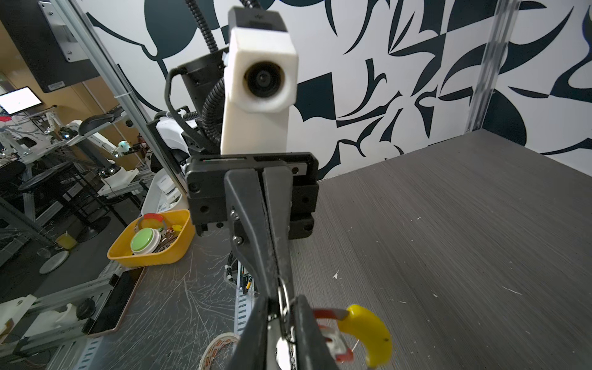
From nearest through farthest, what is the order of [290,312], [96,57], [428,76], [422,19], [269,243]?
[290,312] < [269,243] < [96,57] < [422,19] < [428,76]

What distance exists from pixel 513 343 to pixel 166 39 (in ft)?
2.82

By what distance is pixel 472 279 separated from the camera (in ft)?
1.25

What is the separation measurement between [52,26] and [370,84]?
2.742 ft

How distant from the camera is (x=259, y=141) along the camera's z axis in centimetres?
15.9

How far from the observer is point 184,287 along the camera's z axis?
534 millimetres

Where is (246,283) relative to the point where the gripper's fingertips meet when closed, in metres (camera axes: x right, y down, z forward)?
(-0.082, 0.158, 0.385)

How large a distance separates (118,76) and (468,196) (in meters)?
0.92

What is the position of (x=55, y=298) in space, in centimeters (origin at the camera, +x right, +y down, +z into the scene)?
(-65.3, 30.1, 59.7)

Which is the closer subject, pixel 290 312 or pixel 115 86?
pixel 290 312

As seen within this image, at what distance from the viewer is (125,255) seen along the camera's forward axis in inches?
25.06

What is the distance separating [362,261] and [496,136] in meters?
0.59

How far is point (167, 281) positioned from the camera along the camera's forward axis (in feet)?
1.83

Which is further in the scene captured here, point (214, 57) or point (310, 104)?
point (310, 104)

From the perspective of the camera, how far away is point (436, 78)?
25.25 inches

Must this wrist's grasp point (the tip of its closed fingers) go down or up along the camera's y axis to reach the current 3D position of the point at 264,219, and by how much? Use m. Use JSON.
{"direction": "up", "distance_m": 0.033}

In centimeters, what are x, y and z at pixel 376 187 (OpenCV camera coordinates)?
(28.1, 0.1, 61.8)

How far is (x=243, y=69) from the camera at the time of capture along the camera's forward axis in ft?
0.34

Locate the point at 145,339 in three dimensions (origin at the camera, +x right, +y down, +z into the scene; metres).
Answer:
(-0.302, 0.315, 0.460)

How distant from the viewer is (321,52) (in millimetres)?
565

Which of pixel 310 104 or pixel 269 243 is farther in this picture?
pixel 310 104

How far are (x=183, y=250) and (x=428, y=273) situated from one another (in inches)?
24.06

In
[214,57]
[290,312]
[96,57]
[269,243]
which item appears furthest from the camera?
[96,57]

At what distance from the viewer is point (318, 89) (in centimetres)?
61.7

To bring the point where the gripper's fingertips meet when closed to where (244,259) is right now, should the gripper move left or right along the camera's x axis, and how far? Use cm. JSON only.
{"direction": "left", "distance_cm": 2.5}

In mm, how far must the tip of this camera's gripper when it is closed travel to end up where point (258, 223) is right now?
40

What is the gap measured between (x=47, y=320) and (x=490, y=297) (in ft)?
3.39
